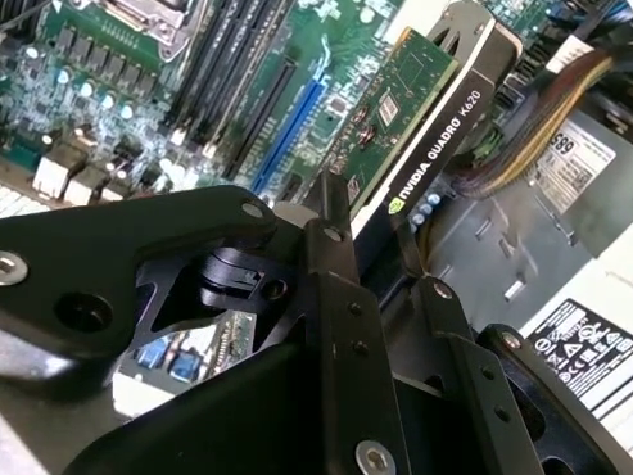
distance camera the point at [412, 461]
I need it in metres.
Approx. 0.073 metres
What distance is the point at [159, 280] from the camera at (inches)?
Approx. 3.7 inches
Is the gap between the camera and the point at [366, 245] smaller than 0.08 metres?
No
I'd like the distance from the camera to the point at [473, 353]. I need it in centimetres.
Approx. 9.4 centimetres
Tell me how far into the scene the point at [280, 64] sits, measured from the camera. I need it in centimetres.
Approx. 31.4 centimetres
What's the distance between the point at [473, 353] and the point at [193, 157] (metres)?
Approx. 0.285 metres
